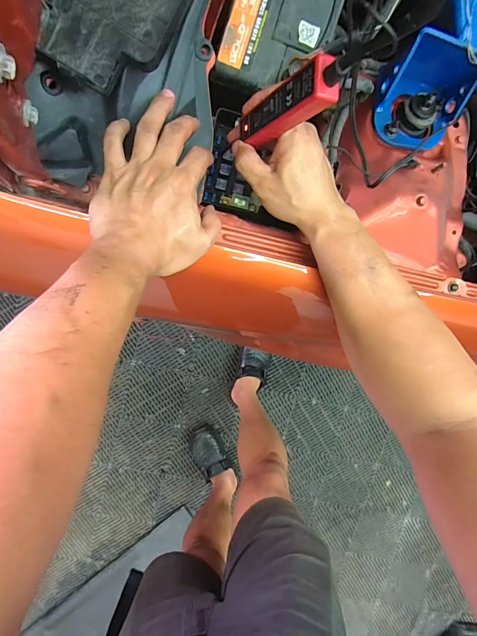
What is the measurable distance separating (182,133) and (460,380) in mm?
338

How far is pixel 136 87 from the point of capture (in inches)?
12.28

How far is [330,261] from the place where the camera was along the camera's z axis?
33.7 cm

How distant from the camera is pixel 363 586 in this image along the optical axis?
140.4 centimetres

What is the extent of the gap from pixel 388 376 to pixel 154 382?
38.95 inches

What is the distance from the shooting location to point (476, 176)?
0.551m

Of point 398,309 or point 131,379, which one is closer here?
point 398,309

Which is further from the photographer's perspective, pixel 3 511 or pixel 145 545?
pixel 145 545

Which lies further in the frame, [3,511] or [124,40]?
[124,40]

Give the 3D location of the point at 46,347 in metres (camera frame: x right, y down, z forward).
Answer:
(-0.107, 0.016, 0.183)

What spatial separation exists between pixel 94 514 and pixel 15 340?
4.396 ft

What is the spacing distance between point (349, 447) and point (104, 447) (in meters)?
0.929

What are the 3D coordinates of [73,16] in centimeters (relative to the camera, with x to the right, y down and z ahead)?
(-14.3, -26.0, 28.3)

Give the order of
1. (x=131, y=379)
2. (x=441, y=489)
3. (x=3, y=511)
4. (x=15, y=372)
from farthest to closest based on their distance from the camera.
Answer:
(x=131, y=379), (x=441, y=489), (x=15, y=372), (x=3, y=511)

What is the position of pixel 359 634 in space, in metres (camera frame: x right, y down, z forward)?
(0.532, 1.397, 1.445)

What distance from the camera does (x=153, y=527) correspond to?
4.183 ft

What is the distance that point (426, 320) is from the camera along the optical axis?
315mm

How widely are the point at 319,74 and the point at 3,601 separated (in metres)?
0.327

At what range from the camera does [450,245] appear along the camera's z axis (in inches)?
19.04

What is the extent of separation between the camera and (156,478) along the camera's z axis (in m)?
1.239

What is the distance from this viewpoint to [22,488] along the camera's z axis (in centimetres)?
13.0

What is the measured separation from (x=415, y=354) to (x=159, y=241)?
0.835 feet

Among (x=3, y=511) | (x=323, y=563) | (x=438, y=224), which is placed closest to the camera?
(x=3, y=511)
